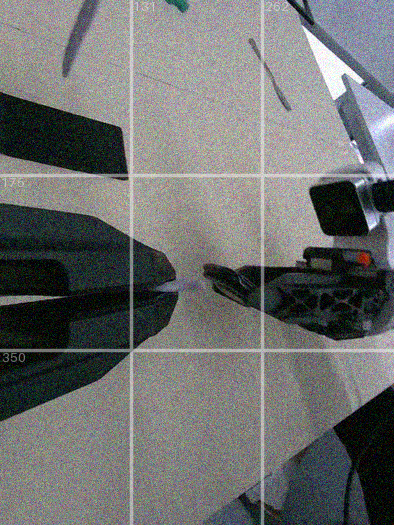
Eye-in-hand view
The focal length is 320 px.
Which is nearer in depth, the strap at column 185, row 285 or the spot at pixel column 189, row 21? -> strap at column 185, row 285
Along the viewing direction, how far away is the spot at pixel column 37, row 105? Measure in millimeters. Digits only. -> 248
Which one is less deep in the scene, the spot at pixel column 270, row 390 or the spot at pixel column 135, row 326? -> spot at pixel column 135, row 326
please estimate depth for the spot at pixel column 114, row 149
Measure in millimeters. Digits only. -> 283
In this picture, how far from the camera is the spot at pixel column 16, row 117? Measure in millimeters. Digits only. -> 233
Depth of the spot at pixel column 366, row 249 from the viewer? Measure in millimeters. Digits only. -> 213
